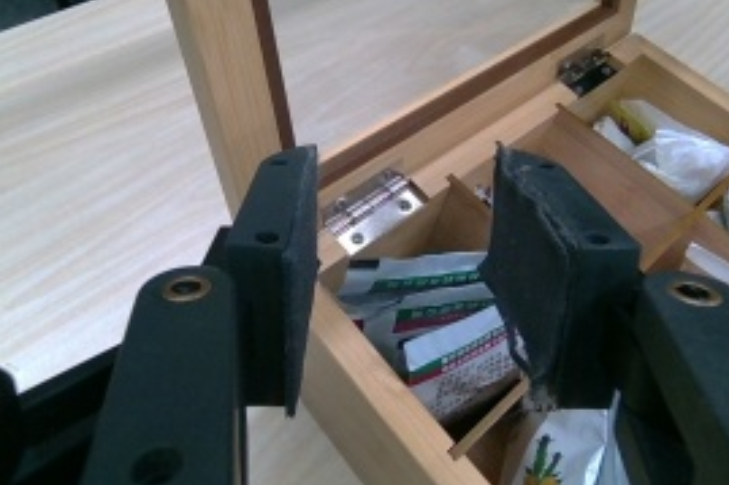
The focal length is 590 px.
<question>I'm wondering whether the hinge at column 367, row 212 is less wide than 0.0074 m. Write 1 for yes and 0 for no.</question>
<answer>0</answer>
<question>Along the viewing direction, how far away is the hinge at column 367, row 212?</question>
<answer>8.4 in</answer>
